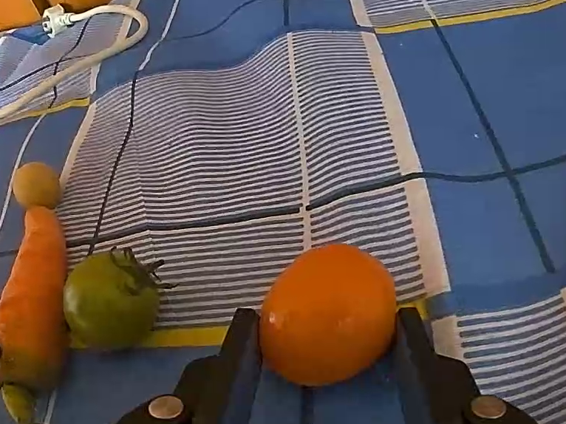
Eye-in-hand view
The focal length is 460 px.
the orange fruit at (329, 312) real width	3.3 centimetres.
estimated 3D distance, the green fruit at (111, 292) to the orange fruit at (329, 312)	6.7 centimetres.
